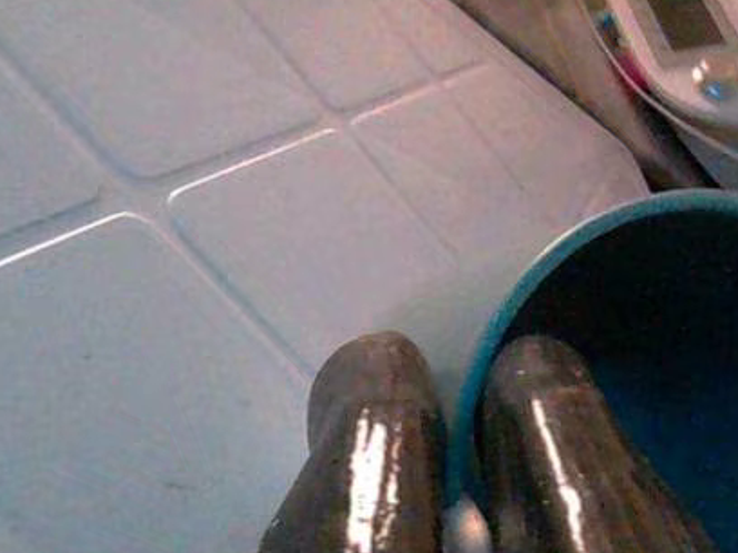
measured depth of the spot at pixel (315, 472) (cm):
7.0
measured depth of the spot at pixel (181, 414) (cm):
15.9
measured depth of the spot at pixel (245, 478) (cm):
16.2
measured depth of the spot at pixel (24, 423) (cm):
13.5
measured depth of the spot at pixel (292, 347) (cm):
19.3
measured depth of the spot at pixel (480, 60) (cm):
41.2
